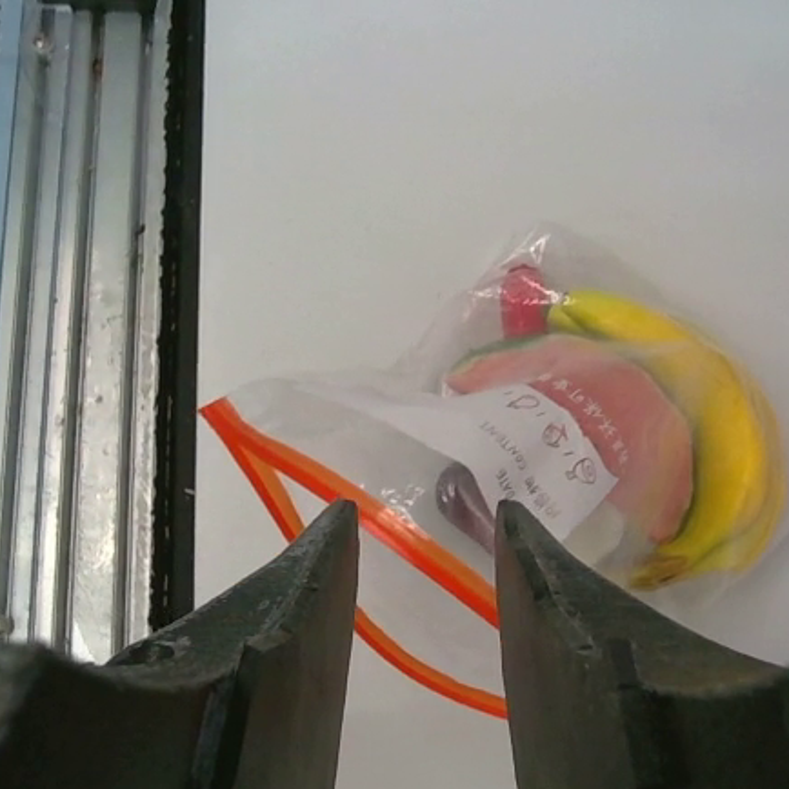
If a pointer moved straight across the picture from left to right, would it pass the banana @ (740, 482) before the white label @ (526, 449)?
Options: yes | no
no
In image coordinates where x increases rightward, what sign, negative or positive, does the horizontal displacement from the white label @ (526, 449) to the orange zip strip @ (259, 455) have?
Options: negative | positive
negative
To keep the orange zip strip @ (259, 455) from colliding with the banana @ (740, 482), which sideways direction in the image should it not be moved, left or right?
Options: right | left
right
